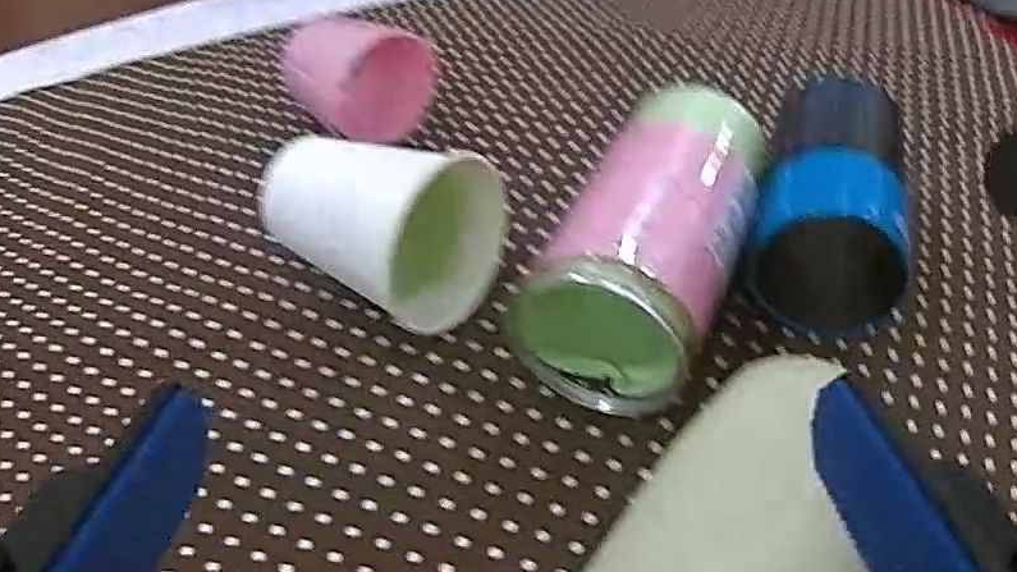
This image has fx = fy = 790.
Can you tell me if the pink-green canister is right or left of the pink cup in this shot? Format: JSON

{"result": "right"}

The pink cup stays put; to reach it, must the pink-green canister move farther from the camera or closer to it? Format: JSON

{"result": "farther"}

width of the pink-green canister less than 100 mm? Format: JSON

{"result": true}

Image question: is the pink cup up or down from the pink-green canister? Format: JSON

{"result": "up"}

